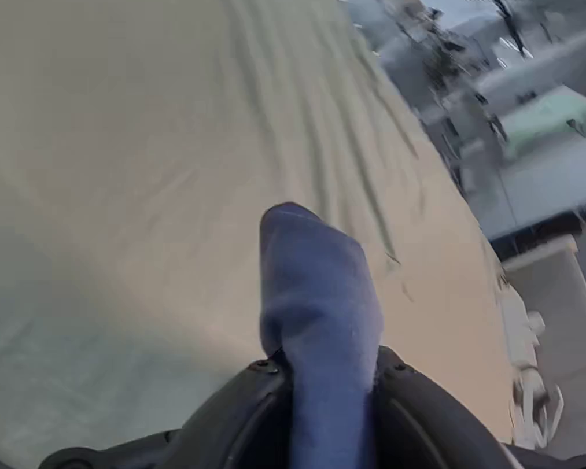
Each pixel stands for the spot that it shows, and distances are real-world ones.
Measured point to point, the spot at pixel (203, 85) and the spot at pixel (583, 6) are 836.0 centimeters apart.
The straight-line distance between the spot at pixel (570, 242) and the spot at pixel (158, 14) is 167.7 centimeters.
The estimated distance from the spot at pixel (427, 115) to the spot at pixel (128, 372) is 408.2 centimeters.
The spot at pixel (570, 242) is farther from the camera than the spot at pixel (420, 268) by 57.9 centimeters.
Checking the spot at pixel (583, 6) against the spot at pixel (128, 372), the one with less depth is the spot at pixel (128, 372).
